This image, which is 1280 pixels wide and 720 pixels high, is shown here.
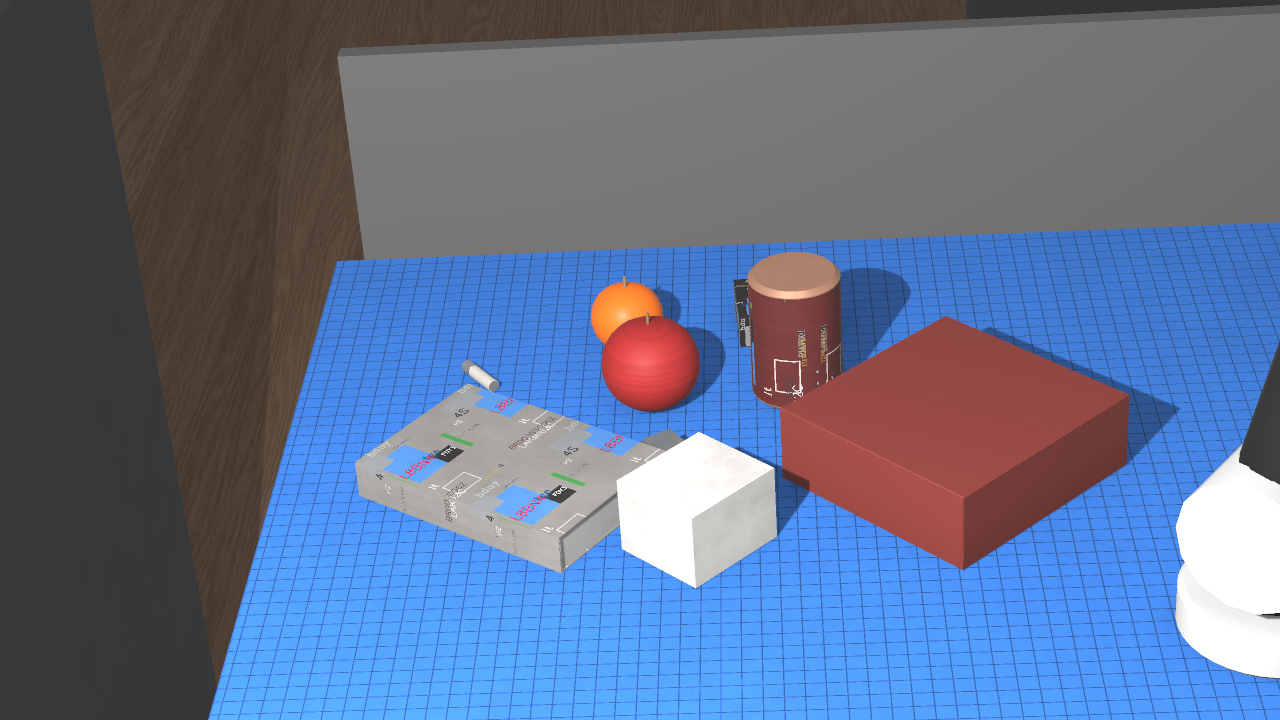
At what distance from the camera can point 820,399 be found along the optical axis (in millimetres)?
1904

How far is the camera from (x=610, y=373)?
199.8 cm

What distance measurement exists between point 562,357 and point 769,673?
18.60 inches

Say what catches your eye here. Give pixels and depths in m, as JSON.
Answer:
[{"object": "box", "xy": [954, 439], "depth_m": 1.844}, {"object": "can", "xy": [794, 325], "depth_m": 1.968}]

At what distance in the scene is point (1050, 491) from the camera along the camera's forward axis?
1.854 metres

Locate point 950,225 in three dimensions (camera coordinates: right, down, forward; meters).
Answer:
(0.306, -0.133, 2.466)

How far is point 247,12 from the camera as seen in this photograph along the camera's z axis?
4.613 meters

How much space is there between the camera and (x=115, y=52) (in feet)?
14.724

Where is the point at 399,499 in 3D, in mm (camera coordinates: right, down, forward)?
(-184, 107, 1916)

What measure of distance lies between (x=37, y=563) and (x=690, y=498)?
0.537 meters

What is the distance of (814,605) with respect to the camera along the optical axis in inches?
70.26

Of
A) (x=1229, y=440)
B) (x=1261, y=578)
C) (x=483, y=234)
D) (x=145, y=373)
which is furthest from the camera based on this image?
(x=483, y=234)

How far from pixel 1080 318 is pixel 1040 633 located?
0.445 m

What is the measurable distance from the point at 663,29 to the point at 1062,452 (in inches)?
105.20

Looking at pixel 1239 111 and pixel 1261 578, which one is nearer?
pixel 1261 578

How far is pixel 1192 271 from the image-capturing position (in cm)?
217.1

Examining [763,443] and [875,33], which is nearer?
[763,443]

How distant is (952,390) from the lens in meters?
1.903
